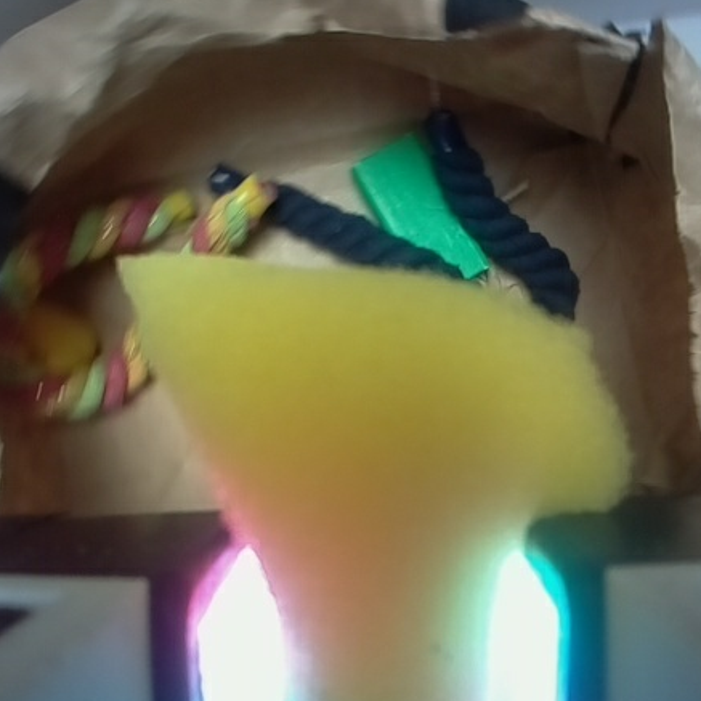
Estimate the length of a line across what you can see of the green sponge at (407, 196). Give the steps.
True span ≈ 4.5 cm
Endpoints: (381, 147), (442, 260)
Span in pixels = √((442 − 381)² + (260 − 147)²) = 128 px
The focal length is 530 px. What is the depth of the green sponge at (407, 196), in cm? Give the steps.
Distance from the camera = focal length × true span / span in pixels = 530 × 4.5 / 128 = 18.6 cm
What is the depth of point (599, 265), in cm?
18.6
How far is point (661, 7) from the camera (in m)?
0.181
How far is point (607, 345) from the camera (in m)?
0.189
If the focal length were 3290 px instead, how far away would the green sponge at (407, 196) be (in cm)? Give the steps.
Distance from the camera = focal length × true span / span in pixels = 3290 × 4.5 / 128 = 115.7 cm
